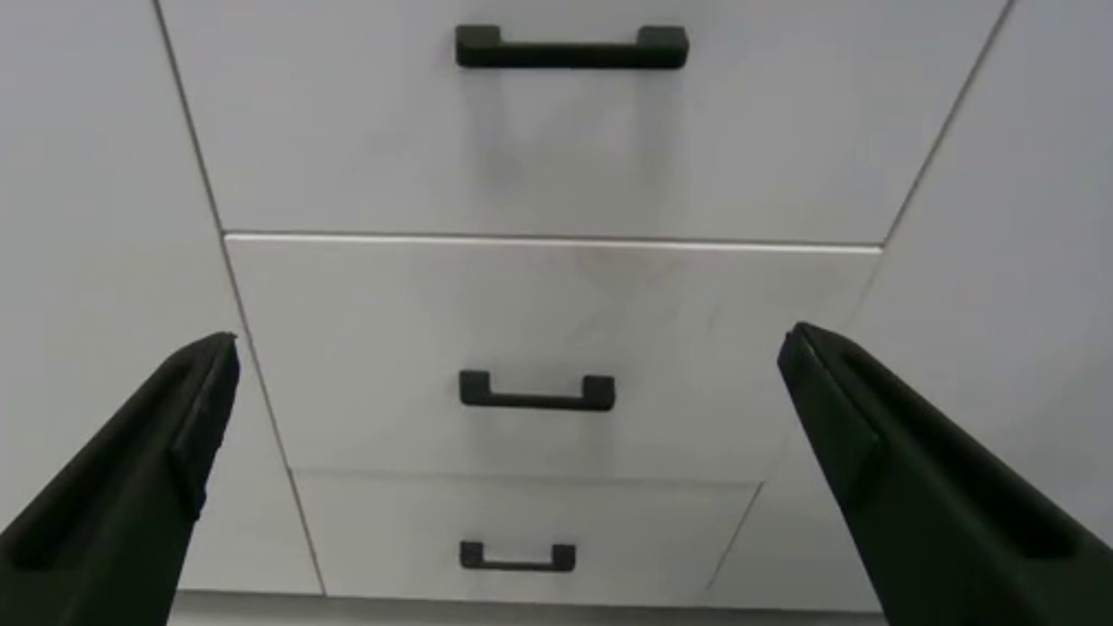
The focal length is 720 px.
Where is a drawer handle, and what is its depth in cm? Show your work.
Pixel: (657, 53)
Endpoints: (455, 46), (688, 49)
Apparent size = √((688 − 455)² + (49 − 46)²) = 233 px
Real size ≈ 10.0 cm
Depth = focal length × real size / apparent size = 720 × 10.0 / 233 = 30.9 cm
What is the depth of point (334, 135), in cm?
35.4
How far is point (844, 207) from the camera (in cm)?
38.1
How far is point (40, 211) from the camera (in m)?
0.386
